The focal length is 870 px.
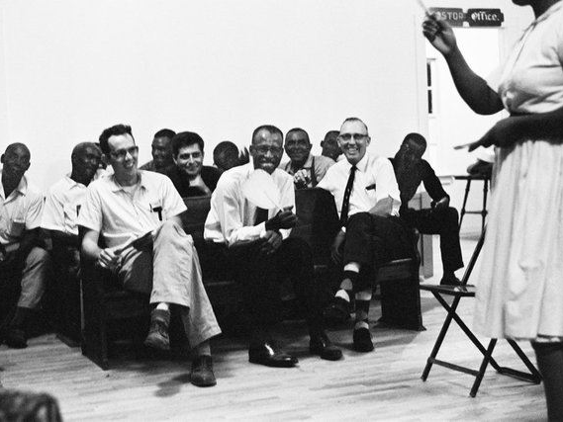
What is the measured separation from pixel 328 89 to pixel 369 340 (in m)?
3.42

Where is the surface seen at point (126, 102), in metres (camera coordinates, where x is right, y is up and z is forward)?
(-1.24, 0.87, 6.92)

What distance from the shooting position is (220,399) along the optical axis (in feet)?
12.5

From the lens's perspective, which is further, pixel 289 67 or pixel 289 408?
pixel 289 67

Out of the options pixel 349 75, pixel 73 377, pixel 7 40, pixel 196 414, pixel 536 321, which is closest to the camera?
pixel 536 321

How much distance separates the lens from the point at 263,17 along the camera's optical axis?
292 inches

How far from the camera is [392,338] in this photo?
5.09 m

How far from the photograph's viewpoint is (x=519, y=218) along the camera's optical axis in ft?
6.91

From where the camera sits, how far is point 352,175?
5445 mm

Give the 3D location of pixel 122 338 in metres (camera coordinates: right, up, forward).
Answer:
(-0.98, -0.78, 5.29)

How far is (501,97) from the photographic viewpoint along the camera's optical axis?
7.31ft

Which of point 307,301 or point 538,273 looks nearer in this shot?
point 538,273

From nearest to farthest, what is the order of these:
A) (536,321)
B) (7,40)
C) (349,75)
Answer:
(536,321)
(7,40)
(349,75)

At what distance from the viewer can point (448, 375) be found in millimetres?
4115

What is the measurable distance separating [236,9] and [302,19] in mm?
623

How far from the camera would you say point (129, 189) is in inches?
185

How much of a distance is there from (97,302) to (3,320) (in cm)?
99

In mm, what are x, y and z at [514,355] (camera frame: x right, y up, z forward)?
(1195, -743, 4458)

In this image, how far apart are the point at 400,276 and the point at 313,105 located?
282 cm

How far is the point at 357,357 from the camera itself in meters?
4.64

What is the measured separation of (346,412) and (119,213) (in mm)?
1775

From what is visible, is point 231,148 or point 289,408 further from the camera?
point 231,148

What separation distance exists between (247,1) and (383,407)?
463cm
